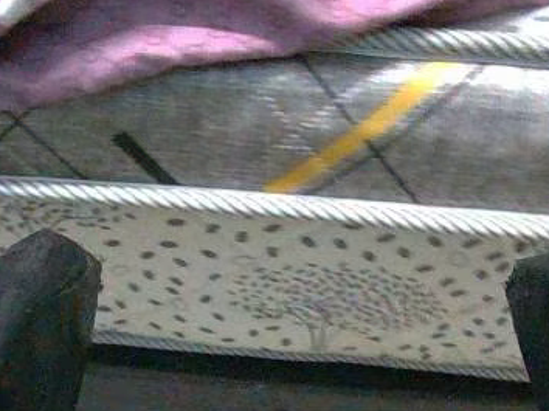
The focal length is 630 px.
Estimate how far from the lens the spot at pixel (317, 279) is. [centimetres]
About 31.8 cm from the camera.

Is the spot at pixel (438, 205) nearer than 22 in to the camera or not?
yes

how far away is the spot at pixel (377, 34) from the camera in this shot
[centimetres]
About 24.9 cm from the camera.

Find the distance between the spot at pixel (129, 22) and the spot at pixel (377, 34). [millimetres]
Around 94 mm, point to point.

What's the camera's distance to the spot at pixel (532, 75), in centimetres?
25.9 cm from the camera.

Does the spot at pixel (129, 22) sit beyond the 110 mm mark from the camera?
yes

